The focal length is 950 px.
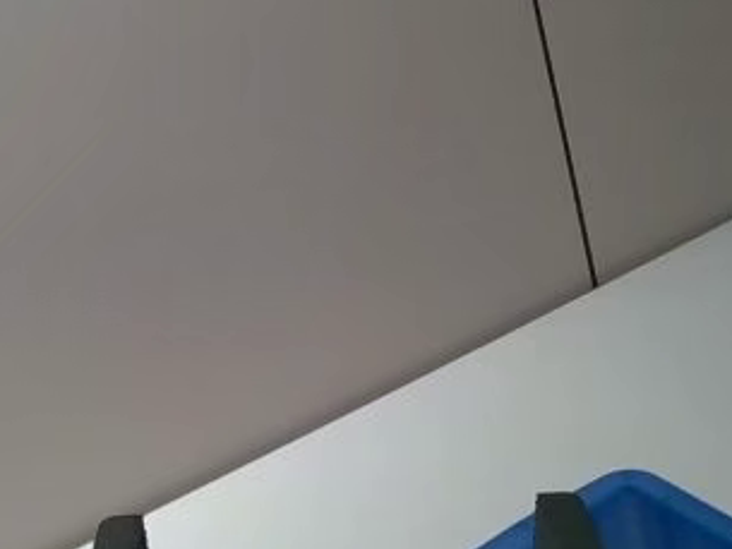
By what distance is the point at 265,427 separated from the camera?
0.601m

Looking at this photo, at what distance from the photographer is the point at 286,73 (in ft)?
1.816

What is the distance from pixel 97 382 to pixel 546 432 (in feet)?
0.840

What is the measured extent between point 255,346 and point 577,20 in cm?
30.4

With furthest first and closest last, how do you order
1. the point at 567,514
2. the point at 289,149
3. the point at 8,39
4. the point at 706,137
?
the point at 706,137
the point at 289,149
the point at 8,39
the point at 567,514

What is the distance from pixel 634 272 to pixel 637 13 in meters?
0.182

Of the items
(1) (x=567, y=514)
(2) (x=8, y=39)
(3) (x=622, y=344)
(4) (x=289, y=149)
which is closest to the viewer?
(1) (x=567, y=514)

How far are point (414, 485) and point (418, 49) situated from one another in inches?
10.36

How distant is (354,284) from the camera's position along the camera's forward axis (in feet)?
1.989

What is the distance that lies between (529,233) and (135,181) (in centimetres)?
27.7

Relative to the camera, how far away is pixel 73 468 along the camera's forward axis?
0.547 meters

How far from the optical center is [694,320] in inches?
24.11

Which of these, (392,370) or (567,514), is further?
(392,370)

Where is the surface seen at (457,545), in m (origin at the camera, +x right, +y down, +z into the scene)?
(0.043, 0.131, 0.472)

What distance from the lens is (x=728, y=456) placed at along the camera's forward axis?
482 millimetres

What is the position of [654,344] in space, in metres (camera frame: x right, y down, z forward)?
(0.175, 0.042, 0.598)

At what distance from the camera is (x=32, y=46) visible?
485mm

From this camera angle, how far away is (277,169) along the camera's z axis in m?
0.564

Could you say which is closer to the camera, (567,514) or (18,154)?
(567,514)

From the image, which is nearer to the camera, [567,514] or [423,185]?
[567,514]

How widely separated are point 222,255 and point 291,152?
75mm

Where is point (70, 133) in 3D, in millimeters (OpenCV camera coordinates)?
(-162, -78, 504)

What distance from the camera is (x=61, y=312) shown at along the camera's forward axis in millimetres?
523
